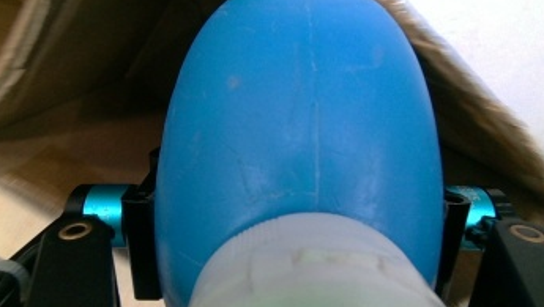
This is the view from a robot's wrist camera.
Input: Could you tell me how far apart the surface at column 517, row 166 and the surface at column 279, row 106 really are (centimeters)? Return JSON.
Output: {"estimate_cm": 8.4}
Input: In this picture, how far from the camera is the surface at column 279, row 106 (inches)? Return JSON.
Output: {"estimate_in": 2.8}
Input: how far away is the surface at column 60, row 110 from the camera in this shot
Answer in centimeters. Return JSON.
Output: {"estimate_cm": 14.8}
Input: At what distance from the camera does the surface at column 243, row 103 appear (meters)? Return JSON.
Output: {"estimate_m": 0.071}
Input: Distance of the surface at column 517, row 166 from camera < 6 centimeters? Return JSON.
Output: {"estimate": false}
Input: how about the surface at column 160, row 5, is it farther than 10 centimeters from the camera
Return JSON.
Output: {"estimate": true}
